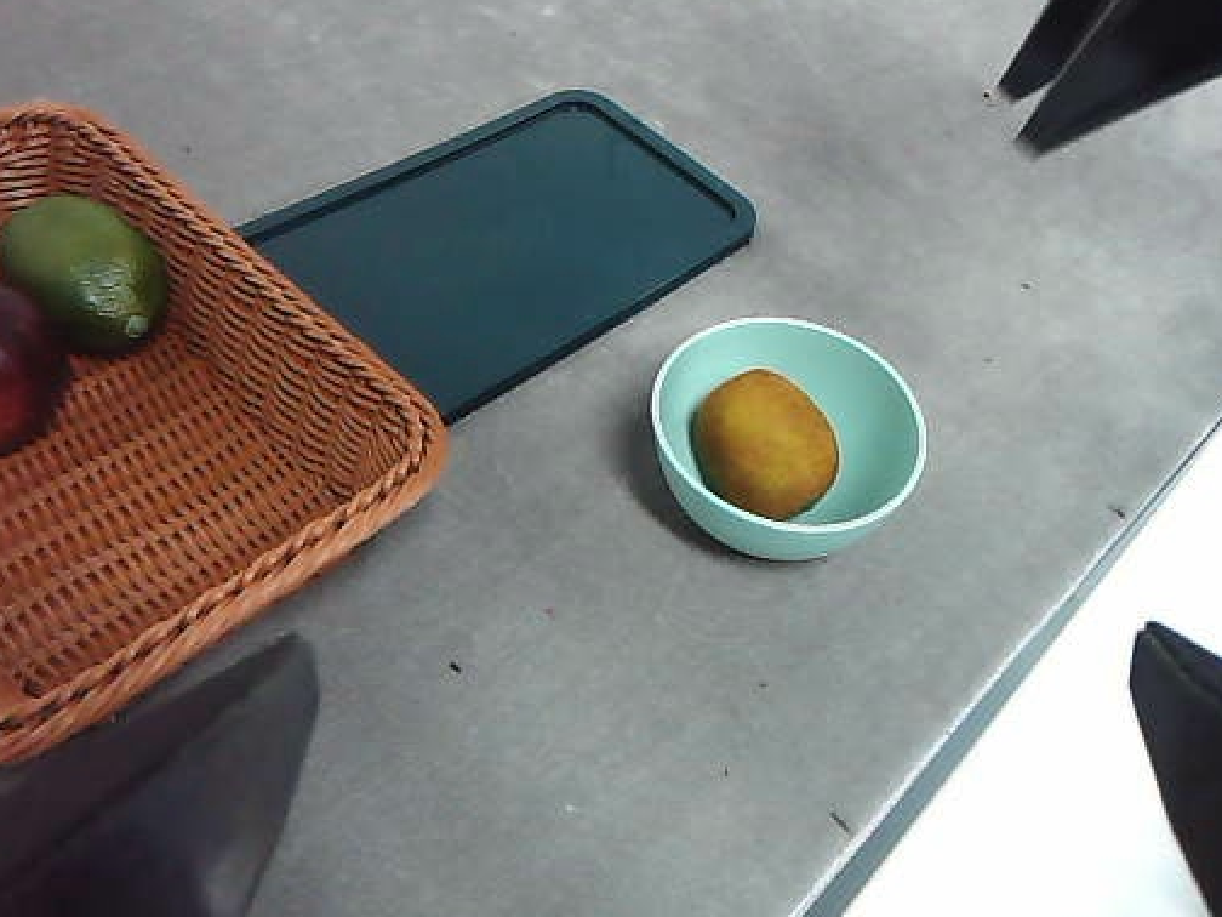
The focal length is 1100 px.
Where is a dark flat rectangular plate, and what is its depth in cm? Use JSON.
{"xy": [505, 241], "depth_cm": 59.0}
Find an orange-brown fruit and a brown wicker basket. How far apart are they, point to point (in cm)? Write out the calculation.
Orange-brown fruit: at (764, 442), depth ≈ 47.5 cm
Brown wicker basket: at (175, 488), depth ≈ 45.1 cm
Difference in the image plane ≈ 24.2 cm
Depth difference = 47.5 − 45.1 = 2.4 cm
Total distance = √(difference in the image plane² + depth difference²) = √(24.2² + 2.4²) = 24.3 cm
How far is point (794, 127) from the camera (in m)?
0.712
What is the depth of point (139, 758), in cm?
9.3
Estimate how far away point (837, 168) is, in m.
0.691
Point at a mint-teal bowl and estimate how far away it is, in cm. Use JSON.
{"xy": [886, 447], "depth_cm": 49.9}
